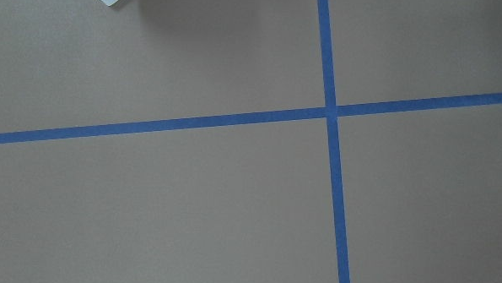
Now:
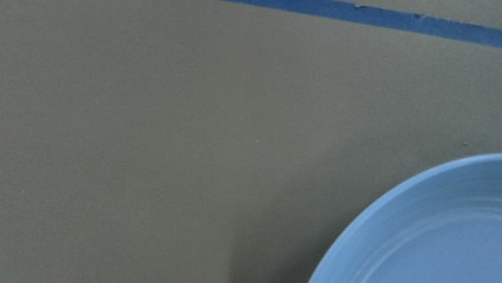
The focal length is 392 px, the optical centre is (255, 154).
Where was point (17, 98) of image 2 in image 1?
[434, 175]
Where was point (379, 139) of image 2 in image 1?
out of view
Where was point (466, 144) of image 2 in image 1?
out of view
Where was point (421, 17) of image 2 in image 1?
out of view
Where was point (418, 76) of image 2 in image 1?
out of view
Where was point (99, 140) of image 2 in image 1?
[476, 187]
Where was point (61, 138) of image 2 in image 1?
[458, 189]
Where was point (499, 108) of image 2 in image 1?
out of view
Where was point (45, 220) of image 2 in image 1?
[461, 228]
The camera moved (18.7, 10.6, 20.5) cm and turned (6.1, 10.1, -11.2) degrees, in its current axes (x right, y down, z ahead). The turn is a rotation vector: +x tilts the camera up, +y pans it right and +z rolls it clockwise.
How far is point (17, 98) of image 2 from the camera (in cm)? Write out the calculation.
Same point in image 1: (434, 175)
Lens distortion: small
Corrected for the turn = (434, 175) rotated by (-6.1, -10.1, 11.2) degrees = (347, 241)
Shift in x = 347 - 17 = 330 px
Pixels from centre = 347 - 255 = 92 px
Depth = (focal length * move right - pixels from centre * move ahead) / shift = (392 * 18.7 - 92 * 20.5) / 330 = (7330.4 - 1886) / 330 = 5444.4 / 330 = 16.5 cm
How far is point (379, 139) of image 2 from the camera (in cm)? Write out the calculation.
Same point in image 1: out of view, so can't triangulate
Depth: about 18.1 cm
